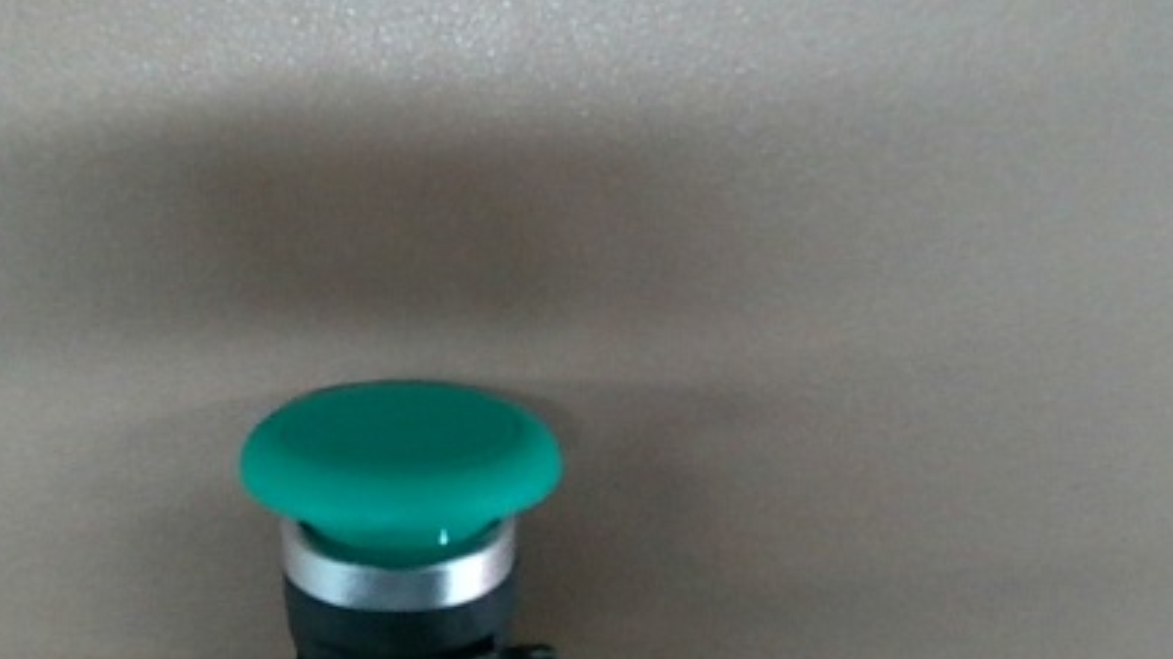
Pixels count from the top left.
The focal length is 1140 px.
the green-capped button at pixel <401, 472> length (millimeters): 39
